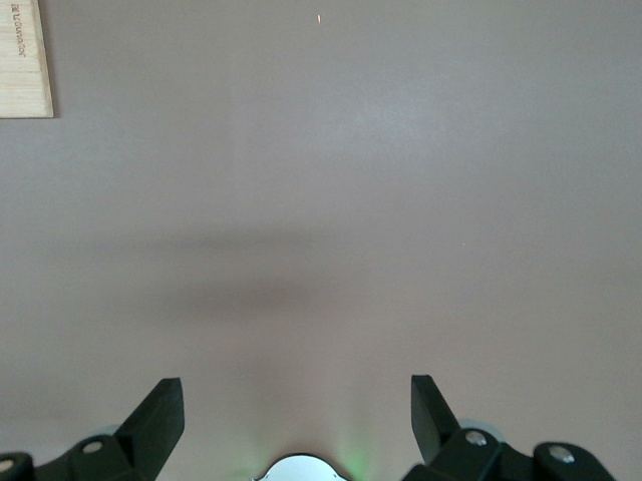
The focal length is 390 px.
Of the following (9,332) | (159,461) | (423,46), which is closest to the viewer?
(159,461)

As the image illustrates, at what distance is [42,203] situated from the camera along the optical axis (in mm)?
627

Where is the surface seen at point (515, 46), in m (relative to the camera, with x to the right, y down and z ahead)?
(0.286, -0.293, 0.575)

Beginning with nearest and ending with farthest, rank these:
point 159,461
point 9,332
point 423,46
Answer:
point 159,461 → point 423,46 → point 9,332

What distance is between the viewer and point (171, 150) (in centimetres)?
61.0

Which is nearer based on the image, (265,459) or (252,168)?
(252,168)

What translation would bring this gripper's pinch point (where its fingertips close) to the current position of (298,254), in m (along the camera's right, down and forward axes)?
(-0.030, -0.040, 0.475)

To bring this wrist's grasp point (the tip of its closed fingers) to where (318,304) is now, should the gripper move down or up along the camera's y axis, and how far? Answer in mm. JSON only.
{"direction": "down", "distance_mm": 45}

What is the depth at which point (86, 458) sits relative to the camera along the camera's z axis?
0.326 ft

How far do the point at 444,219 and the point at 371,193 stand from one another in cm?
12.6

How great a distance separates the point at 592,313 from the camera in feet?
2.138

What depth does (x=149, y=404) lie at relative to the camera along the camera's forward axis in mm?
128

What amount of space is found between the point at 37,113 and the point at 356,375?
0.666 m

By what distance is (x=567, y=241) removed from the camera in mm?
629

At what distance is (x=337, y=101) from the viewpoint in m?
0.593

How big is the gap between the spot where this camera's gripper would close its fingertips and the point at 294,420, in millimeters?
595

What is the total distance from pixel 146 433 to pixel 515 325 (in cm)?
66.4

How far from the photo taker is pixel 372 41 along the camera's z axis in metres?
0.576

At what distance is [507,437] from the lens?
2.290ft

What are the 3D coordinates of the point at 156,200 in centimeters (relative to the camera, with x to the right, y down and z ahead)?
(-26.9, -6.7, 62.5)

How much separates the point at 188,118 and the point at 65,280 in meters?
0.345

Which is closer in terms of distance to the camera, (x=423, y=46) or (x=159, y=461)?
(x=159, y=461)

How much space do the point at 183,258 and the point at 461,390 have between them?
1.750ft

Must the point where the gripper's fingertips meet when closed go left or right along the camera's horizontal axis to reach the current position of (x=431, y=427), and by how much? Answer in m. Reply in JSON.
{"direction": "right", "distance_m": 0.045}

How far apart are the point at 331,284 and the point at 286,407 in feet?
0.799

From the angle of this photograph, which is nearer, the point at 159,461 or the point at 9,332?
the point at 159,461

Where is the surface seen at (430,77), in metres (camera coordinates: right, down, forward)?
(0.162, -0.249, 0.584)
